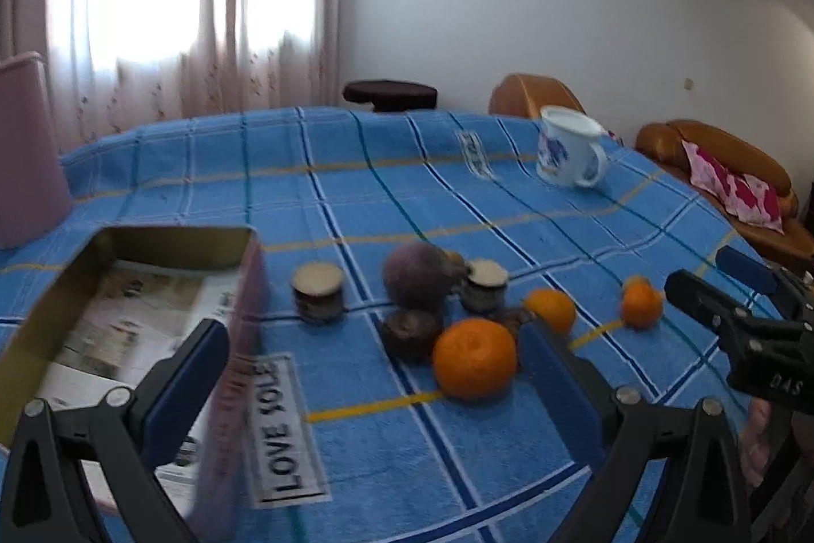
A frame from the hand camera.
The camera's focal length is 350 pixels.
Suppose a robot must pull the white mug, not push it, so it lines up with the image centre. Which side of the white mug should the gripper hold, right or left?
left
If something struck the white mug on its right as seen in the photo, would the white mug move toward the middle or the edge of the frame?
the middle
